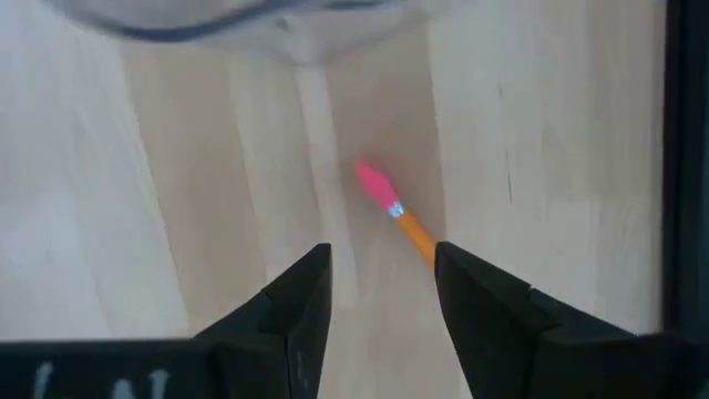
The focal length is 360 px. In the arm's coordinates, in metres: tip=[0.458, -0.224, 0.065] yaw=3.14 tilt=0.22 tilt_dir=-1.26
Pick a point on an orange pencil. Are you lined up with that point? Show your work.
Orange pencil: pixel (372, 178)
Spot straight below the gripper: (384, 214)
Error right in the image ≈ -0.006 m
Error up in the image ≈ 0.018 m
Image right, in the arm's axes = (cos(yaw), sin(yaw)) = (cos(3.14), sin(3.14)) = (-1.000, 0.002)
Image up, in the arm's axes = (-sin(yaw), cos(yaw)) = (-0.002, -1.000)
Move = error right × image right + error up × image up = -0.006 × (-1.000, 0.002) + 0.018 × (-0.002, -1.000) = (0.006, -0.018) m
Goal = tip + move = (0.458, -0.224) + (0.006, -0.018) = (0.464, -0.242) m
Length of the move = √(0.006² + (-0.018)²) = 0.019 m
Lined up (within 0.02 m)? 0.019 < 0.02, so yes
